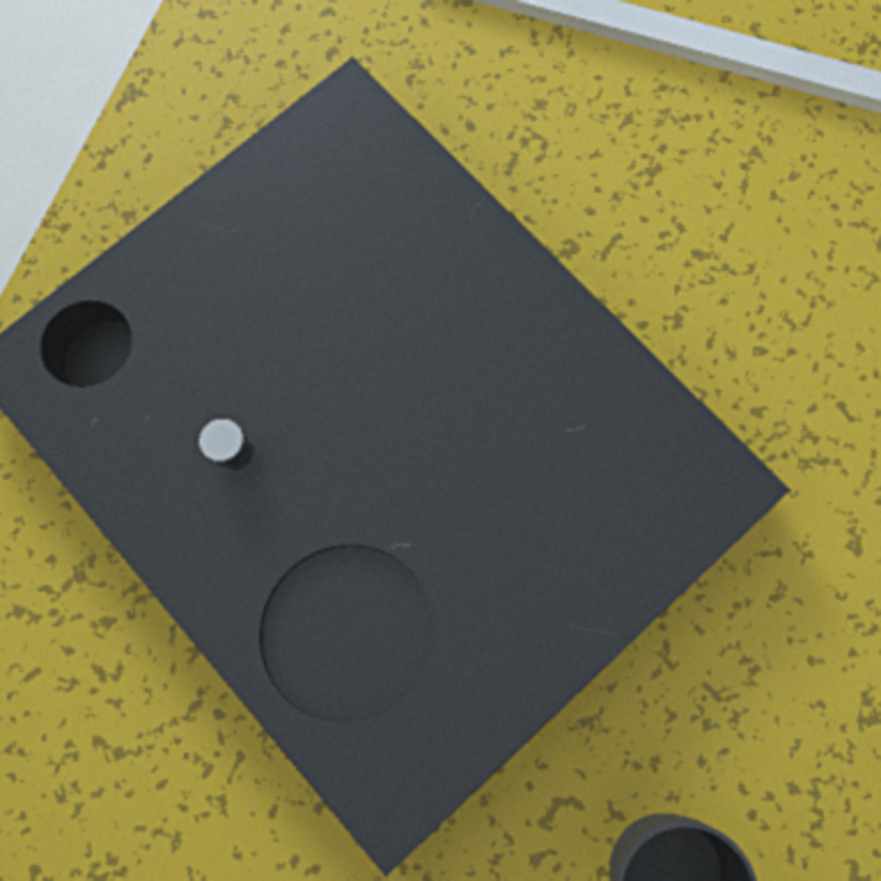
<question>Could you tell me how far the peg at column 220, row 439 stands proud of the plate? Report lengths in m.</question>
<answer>about 0.015 m</answer>
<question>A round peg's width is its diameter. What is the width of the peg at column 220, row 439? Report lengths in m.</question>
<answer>about 0.013 m</answer>
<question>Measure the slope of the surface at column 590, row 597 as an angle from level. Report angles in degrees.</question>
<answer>about 0 degrees</answer>
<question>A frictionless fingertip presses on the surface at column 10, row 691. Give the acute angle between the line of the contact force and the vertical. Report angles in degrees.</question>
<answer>about 0 degrees</answer>
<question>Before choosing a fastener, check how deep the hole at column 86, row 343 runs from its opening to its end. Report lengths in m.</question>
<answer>about 0.019 m</answer>
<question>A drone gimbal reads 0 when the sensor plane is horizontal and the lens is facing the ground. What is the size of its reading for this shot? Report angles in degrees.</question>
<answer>about 15 degrees</answer>
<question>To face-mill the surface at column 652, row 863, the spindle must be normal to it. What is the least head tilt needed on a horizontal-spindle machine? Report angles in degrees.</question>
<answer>about 90 degrees</answer>
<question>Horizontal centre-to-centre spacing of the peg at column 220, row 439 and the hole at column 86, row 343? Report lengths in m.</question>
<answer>about 0.064 m</answer>
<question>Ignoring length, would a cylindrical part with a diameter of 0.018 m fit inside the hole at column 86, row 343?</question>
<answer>yep</answer>
